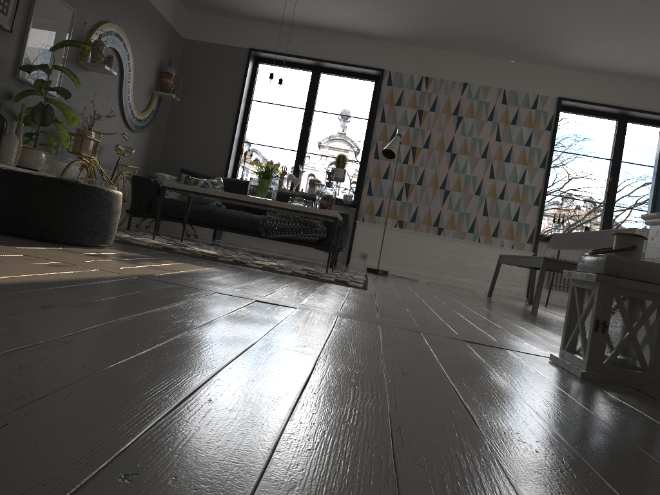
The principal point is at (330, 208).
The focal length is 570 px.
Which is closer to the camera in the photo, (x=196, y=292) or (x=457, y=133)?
(x=196, y=292)

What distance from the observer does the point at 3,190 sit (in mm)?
2901

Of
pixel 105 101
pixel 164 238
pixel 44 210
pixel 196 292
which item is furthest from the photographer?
pixel 105 101

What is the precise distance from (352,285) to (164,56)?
15.9 feet

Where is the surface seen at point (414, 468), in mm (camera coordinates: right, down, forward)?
(111, 344, 755)

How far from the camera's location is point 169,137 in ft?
25.2

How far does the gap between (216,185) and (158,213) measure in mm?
1737

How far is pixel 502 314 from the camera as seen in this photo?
3781 millimetres

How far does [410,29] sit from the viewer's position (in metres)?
6.98

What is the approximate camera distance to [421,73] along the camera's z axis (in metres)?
7.50

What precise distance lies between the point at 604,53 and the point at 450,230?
275 centimetres

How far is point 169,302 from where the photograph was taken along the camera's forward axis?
5.65ft

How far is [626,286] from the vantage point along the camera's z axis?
1736 millimetres

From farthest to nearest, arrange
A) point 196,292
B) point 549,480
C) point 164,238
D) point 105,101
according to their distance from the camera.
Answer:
point 105,101 > point 164,238 > point 196,292 > point 549,480

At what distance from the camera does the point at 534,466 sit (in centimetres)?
85

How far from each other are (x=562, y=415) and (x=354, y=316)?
110 centimetres

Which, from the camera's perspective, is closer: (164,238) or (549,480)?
(549,480)

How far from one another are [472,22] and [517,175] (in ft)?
6.75

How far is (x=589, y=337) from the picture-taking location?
1.77 metres

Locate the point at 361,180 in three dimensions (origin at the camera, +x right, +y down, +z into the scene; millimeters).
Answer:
(415, -361, 7418)

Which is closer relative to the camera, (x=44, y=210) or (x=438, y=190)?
(x=44, y=210)

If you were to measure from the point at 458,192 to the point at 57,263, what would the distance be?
19.2ft

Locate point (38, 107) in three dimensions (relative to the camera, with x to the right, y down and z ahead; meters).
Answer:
(-2.30, -0.79, 4.49)
